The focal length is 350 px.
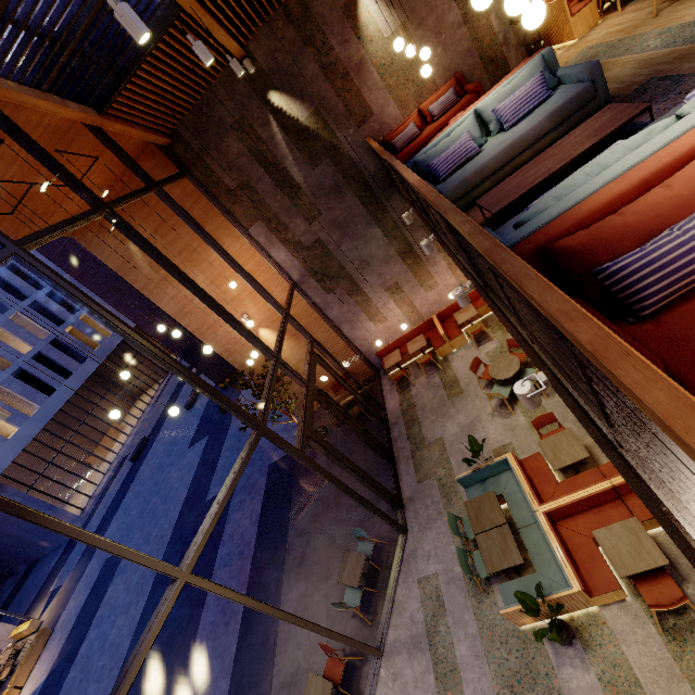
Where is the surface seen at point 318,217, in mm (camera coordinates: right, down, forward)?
(-813, -3667, 9820)

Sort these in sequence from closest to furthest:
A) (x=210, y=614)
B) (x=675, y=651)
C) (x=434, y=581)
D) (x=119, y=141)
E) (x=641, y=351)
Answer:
(x=641, y=351) < (x=675, y=651) < (x=434, y=581) < (x=119, y=141) < (x=210, y=614)

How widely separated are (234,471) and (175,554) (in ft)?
40.5

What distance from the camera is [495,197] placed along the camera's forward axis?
4.02m

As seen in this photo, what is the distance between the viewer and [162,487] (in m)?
19.8

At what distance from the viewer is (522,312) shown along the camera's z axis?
2.29 metres

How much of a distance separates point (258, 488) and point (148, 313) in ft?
42.8

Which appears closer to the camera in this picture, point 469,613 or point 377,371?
point 469,613

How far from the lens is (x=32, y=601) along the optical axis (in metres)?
20.9

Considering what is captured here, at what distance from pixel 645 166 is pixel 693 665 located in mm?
6273

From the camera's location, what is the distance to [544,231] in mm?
2107

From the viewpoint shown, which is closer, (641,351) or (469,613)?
(641,351)

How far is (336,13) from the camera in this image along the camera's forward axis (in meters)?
7.45

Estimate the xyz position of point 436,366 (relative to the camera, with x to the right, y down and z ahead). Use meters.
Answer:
(2.85, 0.61, 11.19)

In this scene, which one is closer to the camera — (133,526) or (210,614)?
(210,614)

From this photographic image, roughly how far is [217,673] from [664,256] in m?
13.0

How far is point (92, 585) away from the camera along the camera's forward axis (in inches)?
678

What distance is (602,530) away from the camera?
5.25m

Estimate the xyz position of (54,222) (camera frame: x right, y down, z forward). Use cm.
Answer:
(-747, -320, 887)

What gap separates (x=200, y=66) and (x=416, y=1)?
4848 mm

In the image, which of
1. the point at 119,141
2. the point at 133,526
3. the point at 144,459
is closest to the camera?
the point at 119,141

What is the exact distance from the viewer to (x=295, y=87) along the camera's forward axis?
813cm

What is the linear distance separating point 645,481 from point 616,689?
5391mm
